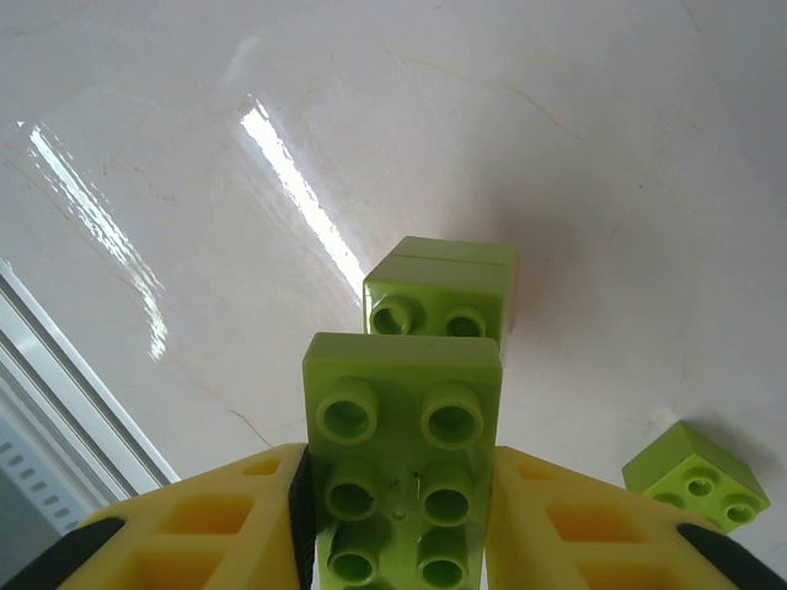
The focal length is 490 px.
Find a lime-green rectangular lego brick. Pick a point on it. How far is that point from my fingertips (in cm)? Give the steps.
Where the fingertips would meet: at (398, 467), depth ≈ 9.4 cm
Lime-green rectangular lego brick: at (482, 252), depth ≈ 13.1 cm
Forward = object depth − fingertip depth = 13.1 − 9.4 = 3.7 cm
Right of the fingertips ≈ 2.3 cm
Down from the fingertips ≈ -4.5 cm
Distance = √(forward² + right² + down²) = √(3.7² + 2.3² + (-4.5)²) = 6.3 cm
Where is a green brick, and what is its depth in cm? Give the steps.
Location: (402, 408)
Edge pixels: (311, 461), (492, 461)
Size in the image = 492 − 311 = 181 px
Actual size ≈ 3.1 cm
Distance = focal length × actual size ÷ size in the image = 490 × 3.1 ÷ 181 = 8.4 cm
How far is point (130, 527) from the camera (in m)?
0.06
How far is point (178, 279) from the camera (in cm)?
21.9
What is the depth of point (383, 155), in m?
0.17
